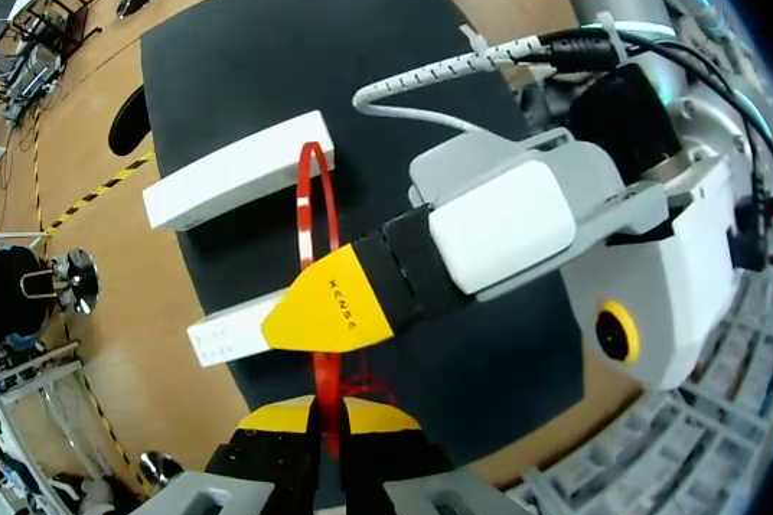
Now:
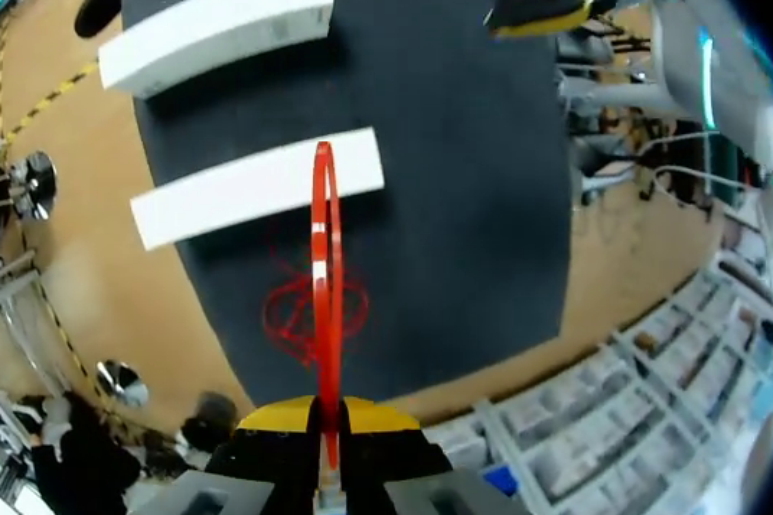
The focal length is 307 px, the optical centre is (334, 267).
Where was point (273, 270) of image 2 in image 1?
[310, 378]
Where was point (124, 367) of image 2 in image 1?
[168, 458]
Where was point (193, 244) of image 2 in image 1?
[242, 362]
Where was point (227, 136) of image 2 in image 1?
[261, 267]
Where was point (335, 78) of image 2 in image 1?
[346, 209]
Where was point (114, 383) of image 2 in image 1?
[158, 472]
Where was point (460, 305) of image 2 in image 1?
[481, 390]
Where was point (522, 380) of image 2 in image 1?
[570, 441]
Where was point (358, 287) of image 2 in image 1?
[385, 387]
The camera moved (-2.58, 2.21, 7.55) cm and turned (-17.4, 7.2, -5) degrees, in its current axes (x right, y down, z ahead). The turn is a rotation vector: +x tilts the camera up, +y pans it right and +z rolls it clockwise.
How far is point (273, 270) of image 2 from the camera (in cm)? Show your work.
Same point in image 1: (310, 378)
Lens distortion: small
With the camera's turn undone = (310, 378) rotated by (17.4, -7.2, 5) degrees = (268, 277)
Shift in y = 277 - 270 = 7 px, too small to triangulate
Depth by eye ≈ 44.8 cm
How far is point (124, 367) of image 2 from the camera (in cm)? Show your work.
Same point in image 1: (168, 458)
Lens distortion: too large to triangulate
Depth by eye ≈ 141.4 cm
